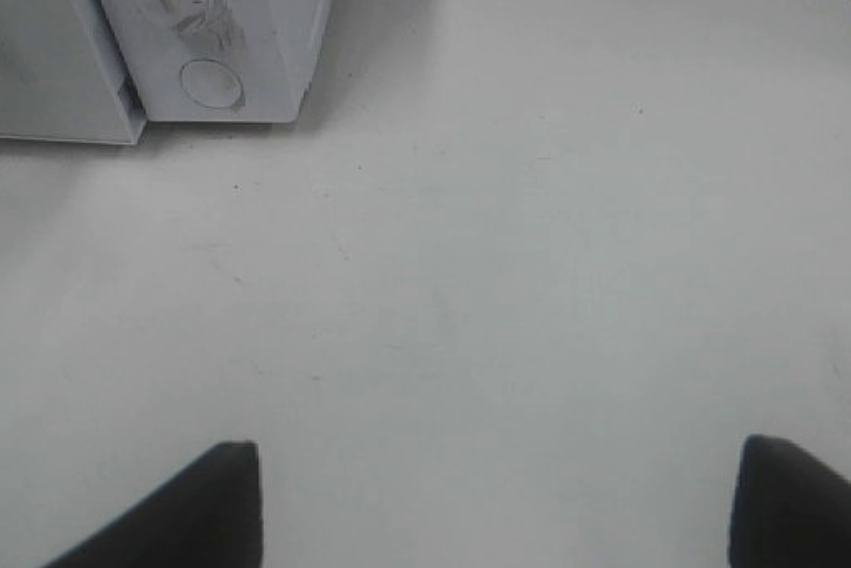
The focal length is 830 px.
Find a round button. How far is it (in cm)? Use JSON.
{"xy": [211, 83], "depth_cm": 49.6}
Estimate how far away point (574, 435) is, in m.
0.398
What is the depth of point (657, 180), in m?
0.515
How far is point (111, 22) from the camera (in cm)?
46.4
